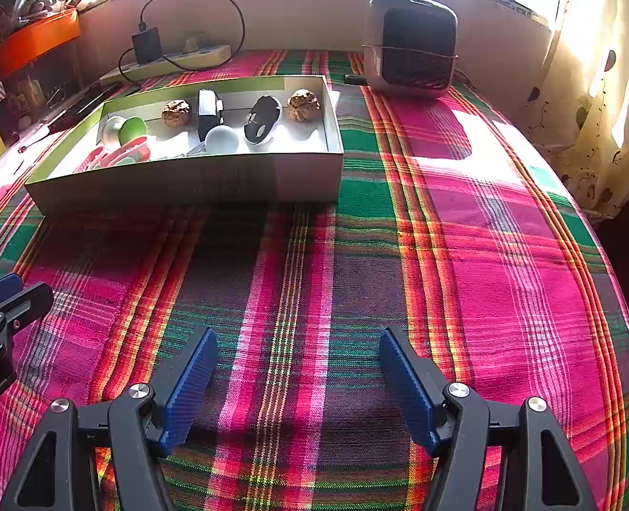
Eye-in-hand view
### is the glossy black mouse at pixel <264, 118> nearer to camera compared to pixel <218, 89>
Yes

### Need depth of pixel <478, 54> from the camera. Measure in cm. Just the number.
42.8

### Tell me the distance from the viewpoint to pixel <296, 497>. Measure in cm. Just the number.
8.1

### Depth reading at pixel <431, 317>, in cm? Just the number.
13.1

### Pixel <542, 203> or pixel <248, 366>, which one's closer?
pixel <248, 366>

